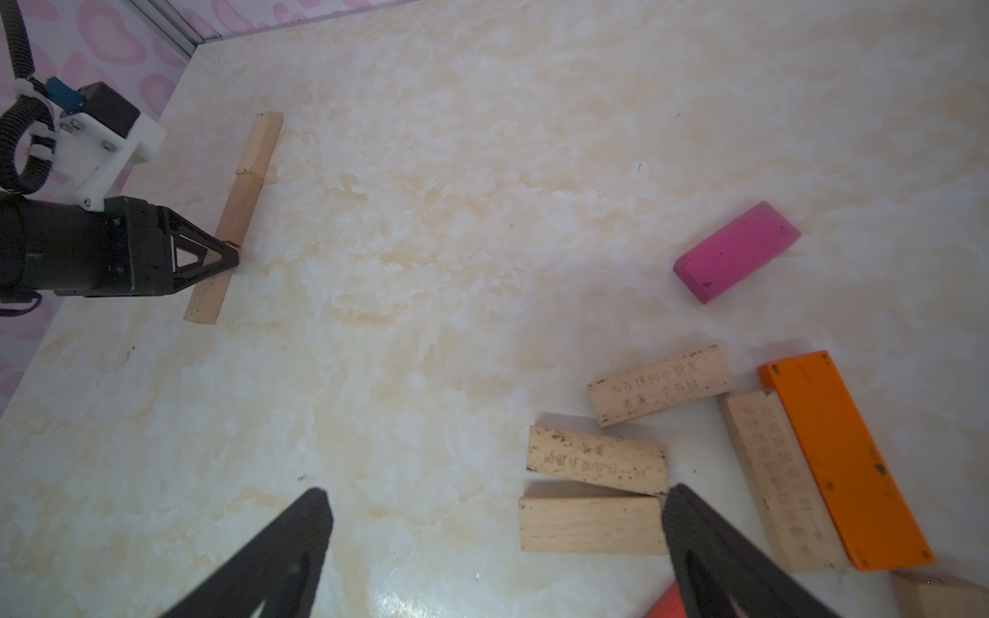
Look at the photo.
gripper approach offset of the plain block near (589, 517)	0.059 m.
the orange block near (840, 460) left/right of gripper	Right.
pre-approach fingertip alignment for the plain block near (589, 517)	Right by 0.052 m / down by 0.090 m.
forward reach from the gripper tips to the magenta block near (736, 252)	0.135 m.
offset from gripper axis to the magenta block near (736, 252)	Right by 0.143 m / up by 0.025 m.
